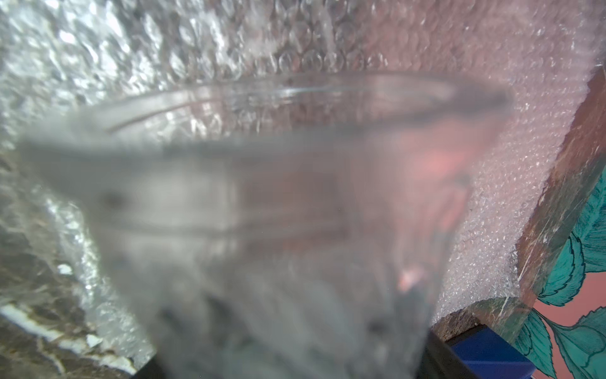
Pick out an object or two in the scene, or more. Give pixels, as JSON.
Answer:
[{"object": "clear glass vase", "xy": [262, 196]}]

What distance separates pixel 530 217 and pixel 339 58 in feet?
1.14

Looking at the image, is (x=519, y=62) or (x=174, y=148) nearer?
(x=174, y=148)

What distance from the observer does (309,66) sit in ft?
0.32

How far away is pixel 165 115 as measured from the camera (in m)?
0.08

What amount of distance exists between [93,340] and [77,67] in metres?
0.11

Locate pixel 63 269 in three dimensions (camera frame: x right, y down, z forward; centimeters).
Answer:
(-9.9, 2.9, 8.8)

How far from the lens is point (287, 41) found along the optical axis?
0.09 meters

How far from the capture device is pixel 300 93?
0.326 feet

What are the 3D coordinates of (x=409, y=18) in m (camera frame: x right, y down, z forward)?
(0.057, -0.086, 0.111)

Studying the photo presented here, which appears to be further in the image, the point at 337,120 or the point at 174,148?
the point at 337,120

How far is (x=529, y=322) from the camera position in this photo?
47.0cm

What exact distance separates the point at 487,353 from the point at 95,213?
0.47m

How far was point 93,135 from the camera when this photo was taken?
0.08 m

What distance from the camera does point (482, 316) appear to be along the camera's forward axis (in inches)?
13.47

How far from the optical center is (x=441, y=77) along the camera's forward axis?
0.13 metres

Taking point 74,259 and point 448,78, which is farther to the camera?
point 448,78
